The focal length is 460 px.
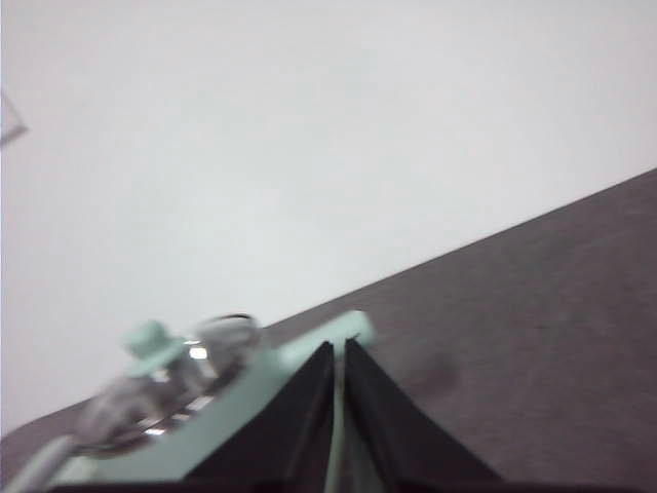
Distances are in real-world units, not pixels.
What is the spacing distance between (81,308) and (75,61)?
42.8 centimetres

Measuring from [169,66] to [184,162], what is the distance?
0.145 metres

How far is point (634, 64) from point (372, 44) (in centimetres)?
35.9

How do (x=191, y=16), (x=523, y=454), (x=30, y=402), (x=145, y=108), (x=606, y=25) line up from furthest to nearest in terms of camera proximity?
(x=30, y=402) → (x=145, y=108) → (x=191, y=16) → (x=606, y=25) → (x=523, y=454)

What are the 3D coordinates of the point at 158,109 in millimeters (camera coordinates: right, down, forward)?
(-279, -213, 729)

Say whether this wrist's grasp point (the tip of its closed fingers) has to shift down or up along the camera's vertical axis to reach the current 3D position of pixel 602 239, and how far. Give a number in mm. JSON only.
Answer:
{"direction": "up", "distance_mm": 36}

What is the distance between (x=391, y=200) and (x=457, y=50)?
0.232 m

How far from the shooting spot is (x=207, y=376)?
323mm

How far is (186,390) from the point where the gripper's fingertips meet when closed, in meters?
0.230

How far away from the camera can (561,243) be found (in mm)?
605

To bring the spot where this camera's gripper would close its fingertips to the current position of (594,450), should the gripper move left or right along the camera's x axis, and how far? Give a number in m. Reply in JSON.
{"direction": "right", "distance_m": 0.169}

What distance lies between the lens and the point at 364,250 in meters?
0.755

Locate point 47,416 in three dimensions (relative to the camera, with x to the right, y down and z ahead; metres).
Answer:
(-0.570, 0.339, 0.916)

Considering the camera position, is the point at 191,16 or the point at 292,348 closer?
the point at 292,348

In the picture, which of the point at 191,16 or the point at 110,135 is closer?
the point at 191,16

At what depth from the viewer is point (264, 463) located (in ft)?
0.228

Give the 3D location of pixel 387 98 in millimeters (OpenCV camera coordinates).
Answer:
(75, -217, 683)

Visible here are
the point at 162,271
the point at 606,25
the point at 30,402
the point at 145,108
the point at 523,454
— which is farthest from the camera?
the point at 30,402

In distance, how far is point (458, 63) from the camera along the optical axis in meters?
0.658

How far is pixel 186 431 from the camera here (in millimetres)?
305

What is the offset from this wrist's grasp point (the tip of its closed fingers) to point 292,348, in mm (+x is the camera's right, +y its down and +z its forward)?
(-38, 55, 255)

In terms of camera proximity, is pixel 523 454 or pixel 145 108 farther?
pixel 145 108

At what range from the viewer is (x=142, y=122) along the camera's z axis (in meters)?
0.739

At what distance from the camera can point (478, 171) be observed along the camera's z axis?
697 millimetres

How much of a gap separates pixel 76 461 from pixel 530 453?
36.2 cm

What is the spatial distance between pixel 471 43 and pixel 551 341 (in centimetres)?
43.0

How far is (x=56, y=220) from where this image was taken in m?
0.808
